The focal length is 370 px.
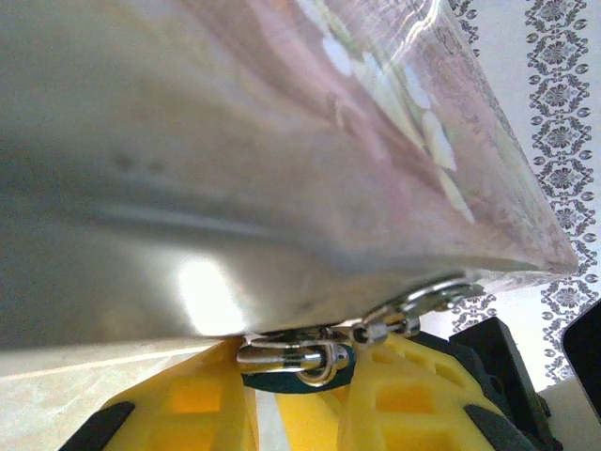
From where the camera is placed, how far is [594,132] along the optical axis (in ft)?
1.68

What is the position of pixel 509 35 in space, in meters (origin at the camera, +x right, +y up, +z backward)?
(0.325, 0.292, -0.551)

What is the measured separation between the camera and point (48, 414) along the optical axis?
14.0 cm

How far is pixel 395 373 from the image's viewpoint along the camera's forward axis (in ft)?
0.24

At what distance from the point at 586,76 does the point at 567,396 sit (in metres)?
0.56

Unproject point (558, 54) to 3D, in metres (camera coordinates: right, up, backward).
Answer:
(0.378, 0.249, -0.523)

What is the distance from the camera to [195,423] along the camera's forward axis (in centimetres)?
5.9

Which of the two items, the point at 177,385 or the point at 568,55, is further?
the point at 568,55

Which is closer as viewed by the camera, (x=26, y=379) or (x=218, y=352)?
(x=218, y=352)

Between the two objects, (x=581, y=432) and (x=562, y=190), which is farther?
(x=562, y=190)

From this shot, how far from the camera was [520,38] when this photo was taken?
54.4 cm

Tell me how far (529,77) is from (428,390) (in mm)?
631

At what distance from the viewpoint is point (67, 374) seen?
0.15 m

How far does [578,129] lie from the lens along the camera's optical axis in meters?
0.52

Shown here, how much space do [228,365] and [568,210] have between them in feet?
2.04

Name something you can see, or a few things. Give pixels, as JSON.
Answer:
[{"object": "tin", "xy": [235, 188]}, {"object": "padlock", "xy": [291, 357]}]

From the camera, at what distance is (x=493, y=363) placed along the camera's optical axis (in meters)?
0.14
